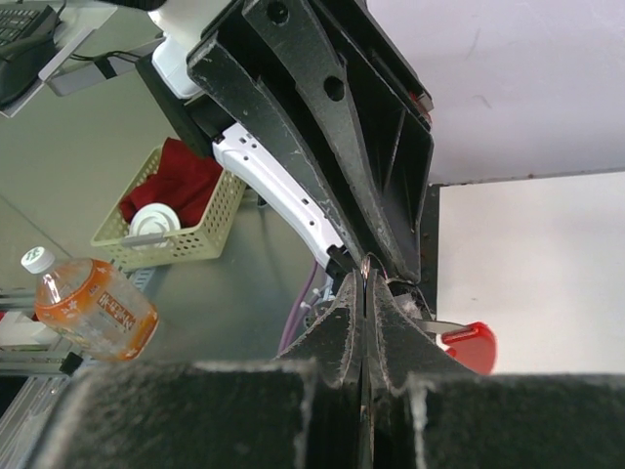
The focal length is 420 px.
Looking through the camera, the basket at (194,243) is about 0.696 m away.
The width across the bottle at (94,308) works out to 0.103 m.
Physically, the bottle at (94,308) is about 0.195 m in length.
